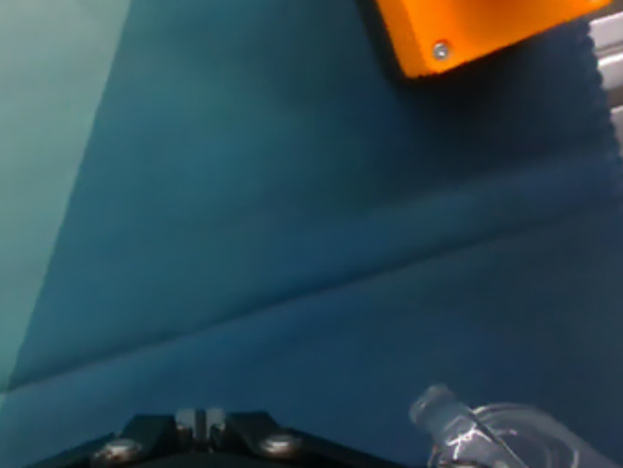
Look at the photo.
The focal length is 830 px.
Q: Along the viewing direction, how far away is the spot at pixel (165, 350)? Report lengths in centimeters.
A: 36.6 centimeters
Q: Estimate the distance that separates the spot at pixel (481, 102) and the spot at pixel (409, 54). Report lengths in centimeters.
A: 7.0 centimeters
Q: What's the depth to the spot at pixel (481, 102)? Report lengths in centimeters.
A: 37.2 centimeters
